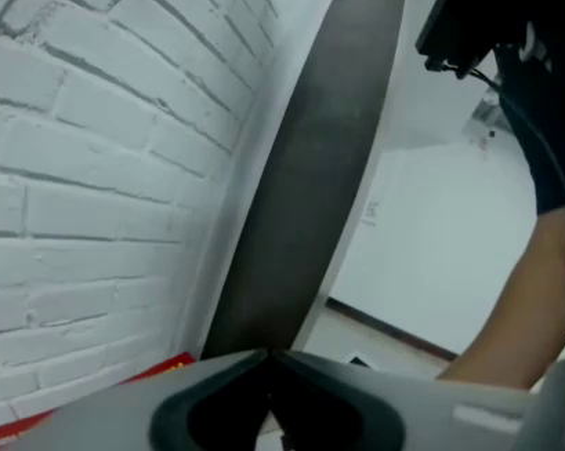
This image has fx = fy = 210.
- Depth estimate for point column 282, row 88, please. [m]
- The camera is 0.425 metres from point column 282, row 88.
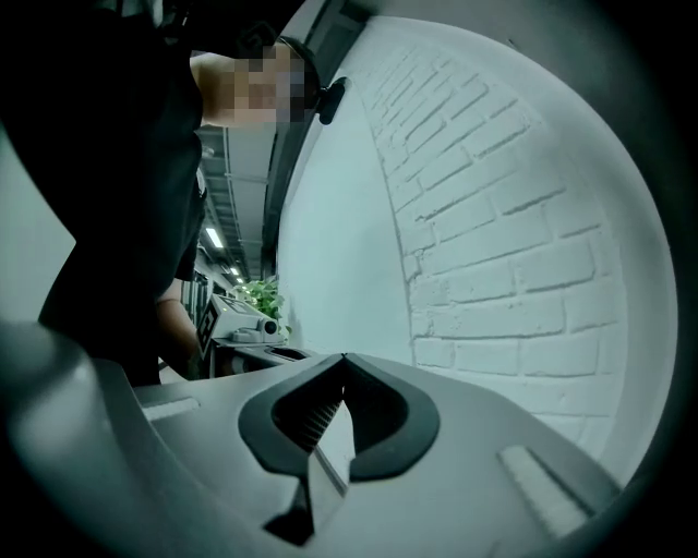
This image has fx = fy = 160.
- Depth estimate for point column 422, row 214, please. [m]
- The camera is 0.338 metres from point column 422, row 214.
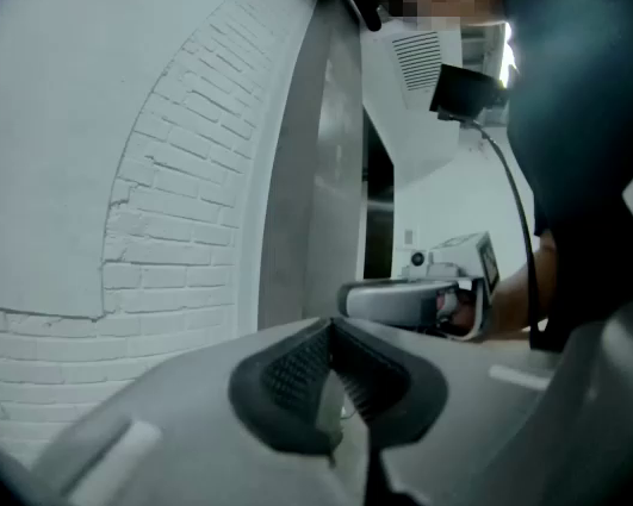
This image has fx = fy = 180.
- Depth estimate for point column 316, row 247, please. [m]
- The camera is 0.541 metres from point column 316, row 247.
